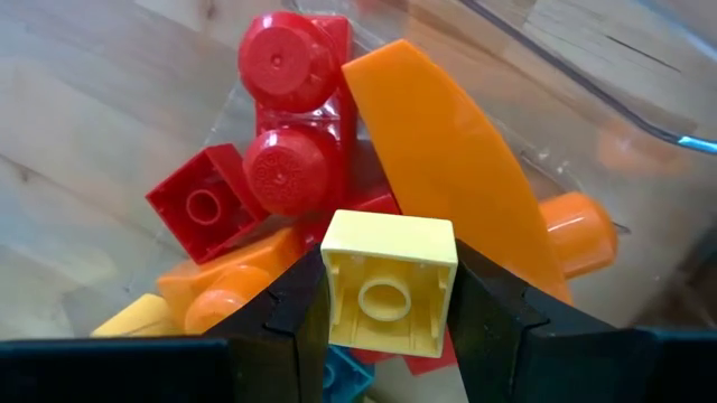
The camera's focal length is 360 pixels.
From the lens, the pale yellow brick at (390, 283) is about 0.090 m away.
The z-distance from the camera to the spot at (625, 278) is 0.142 m.
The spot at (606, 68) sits 0.127 m from the camera.
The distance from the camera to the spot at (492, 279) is 0.079 m.
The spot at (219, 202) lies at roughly 0.129 m from the camera.
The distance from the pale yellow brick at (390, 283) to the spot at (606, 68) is 0.109 m.
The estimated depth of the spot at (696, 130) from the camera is 0.127 m.
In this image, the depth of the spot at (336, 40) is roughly 0.118 m.
